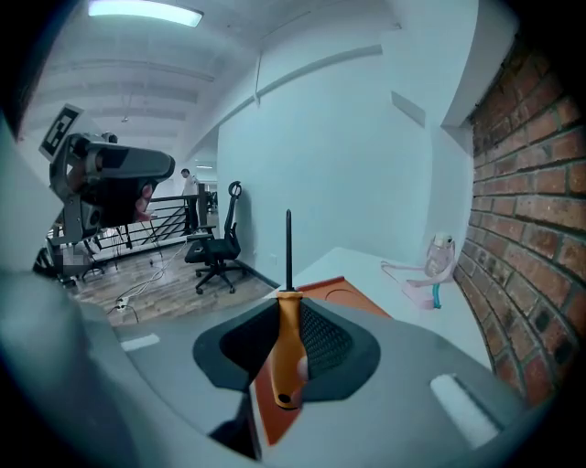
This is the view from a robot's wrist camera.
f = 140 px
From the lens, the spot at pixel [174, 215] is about 2.738 metres away.
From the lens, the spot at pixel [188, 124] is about 2.664 metres away.
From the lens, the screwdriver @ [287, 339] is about 0.095 metres away.
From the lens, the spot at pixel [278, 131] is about 1.052 metres away.
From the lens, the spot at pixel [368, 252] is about 0.776 metres away.
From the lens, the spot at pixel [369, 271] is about 0.493 metres away.
